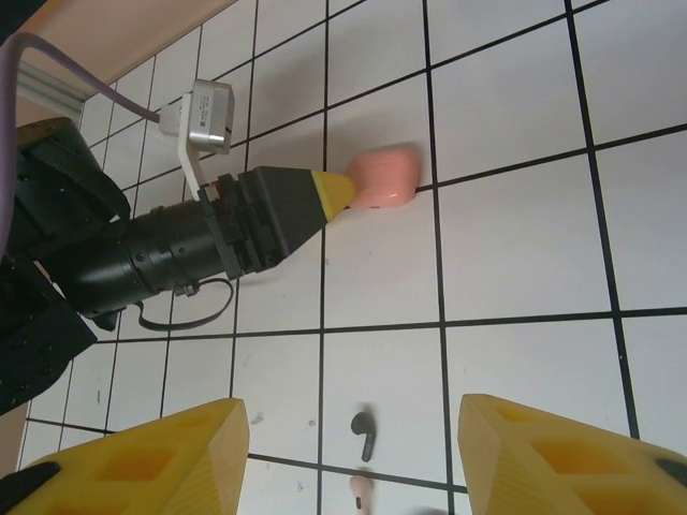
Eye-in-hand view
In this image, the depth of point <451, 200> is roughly 11.8 inches.
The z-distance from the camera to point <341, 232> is 13.7 inches.
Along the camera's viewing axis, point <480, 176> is 11.5 inches out.
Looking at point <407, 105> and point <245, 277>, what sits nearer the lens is point <407, 105>.
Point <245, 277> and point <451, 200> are 8.0 inches apart.
